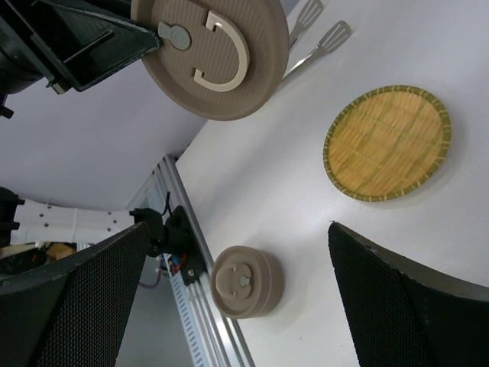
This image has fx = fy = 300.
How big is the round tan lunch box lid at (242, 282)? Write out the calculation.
Actual size: about 12.8 cm
Edges: (211, 282), (283, 282)
Size in pixels = 283 - 211 = 72 px
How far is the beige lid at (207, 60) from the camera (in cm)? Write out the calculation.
Actual size: about 11.1 cm
Edges: (143, 60), (287, 60)
Size in pixels = 287 - 143 = 144 px
Depth = focal length * actual size / size in pixels = 300 * 11.1 / 144 = 23.1 cm
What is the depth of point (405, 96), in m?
0.428
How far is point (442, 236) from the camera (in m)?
0.362
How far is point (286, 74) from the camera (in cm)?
62.6
